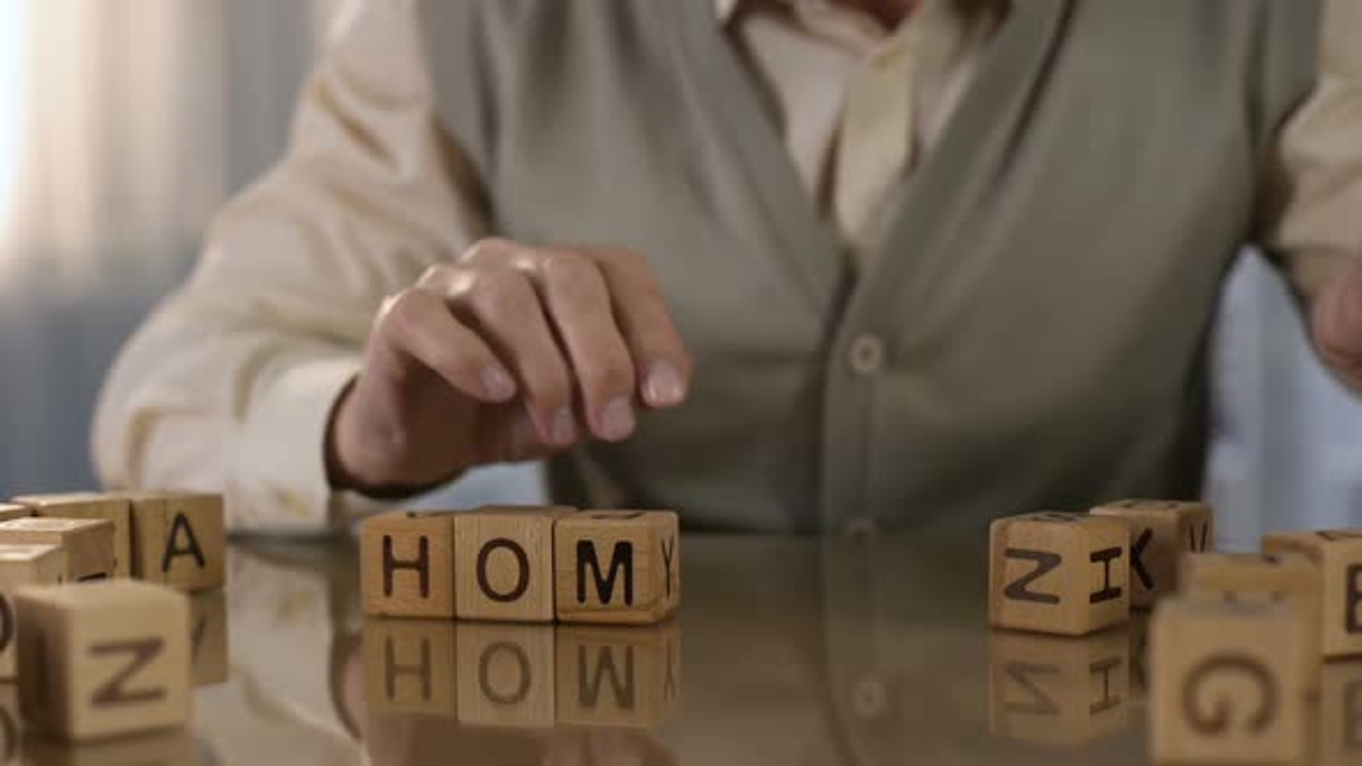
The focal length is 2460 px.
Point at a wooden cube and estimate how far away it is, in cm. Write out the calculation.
Location: (102, 658)
Edge pixels: (19, 654), (188, 661)
Size in the image = √((188 - 19)² + (661 - 654)²) = 169 px
Actual size ≈ 4.4 cm
Distance = focal length · actual size / size in the image = 2460 · 4.4 / 169 = 64.0 cm
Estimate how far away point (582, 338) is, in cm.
82.6
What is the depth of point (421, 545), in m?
0.778
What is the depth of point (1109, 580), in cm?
76.0
